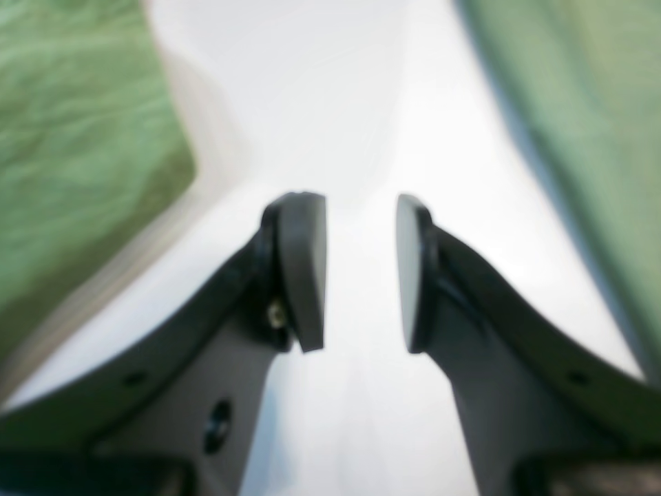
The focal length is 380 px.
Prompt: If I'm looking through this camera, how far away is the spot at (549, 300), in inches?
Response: 6.8

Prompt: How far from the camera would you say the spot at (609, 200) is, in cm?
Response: 18.3

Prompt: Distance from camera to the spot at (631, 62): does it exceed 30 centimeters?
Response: no

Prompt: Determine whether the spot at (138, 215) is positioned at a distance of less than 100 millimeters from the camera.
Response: no

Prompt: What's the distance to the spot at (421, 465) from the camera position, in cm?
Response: 15.1

